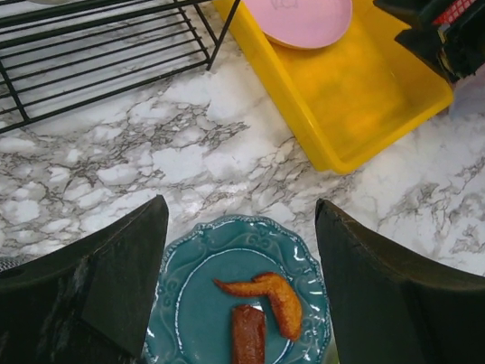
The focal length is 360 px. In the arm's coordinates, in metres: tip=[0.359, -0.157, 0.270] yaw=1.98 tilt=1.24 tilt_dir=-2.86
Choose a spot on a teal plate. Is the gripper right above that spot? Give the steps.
Teal plate: pixel (237, 301)
Where the gripper would land: (163, 257)
Error right in the image ≈ 0.078 m
Error up in the image ≈ -0.044 m
Image right, in the arm's axes = (cos(yaw), sin(yaw)) = (cos(1.98), sin(1.98)) = (-0.398, 0.917)
Image up, in the arm's axes = (-sin(yaw), cos(yaw)) = (-0.917, -0.398)
Move = error right × image right + error up × image up = 0.078 × (-0.398, 0.917) + (-0.044) × (-0.917, -0.398) = (0.009, 0.089) m
Goal = tip + move = (0.359, -0.157) + (0.009, 0.089) = (0.368, -0.068) m
Length of the move = √(0.009² + 0.089²) = 0.089 m
Lined up (within 0.02 m)? 0.089 ≥ 0.02, so no
